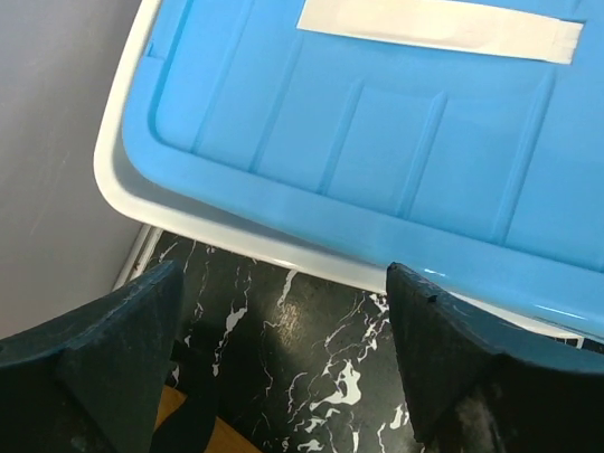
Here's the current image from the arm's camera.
- I'm checking: the surface at <434, 145> further than 10 centimetres from the camera? Yes or no?
- Yes
- What's the camera depth reading for the surface at <198, 314>?
- Estimated at 44.0 centimetres.
- What distance separates the surface at <175, 164> from the camera?
- Approximately 23.5 centimetres.
- The surface at <36, 171> is how far from the surface at <175, 164>?
- approx 17.2 centimetres
- Guess how far the surface at <113, 341> is from the lens.
- 9.1 centimetres.
- Does the surface at <249, 379> sit beyond the 30 centimetres mark from the camera? Yes or no?
- Yes
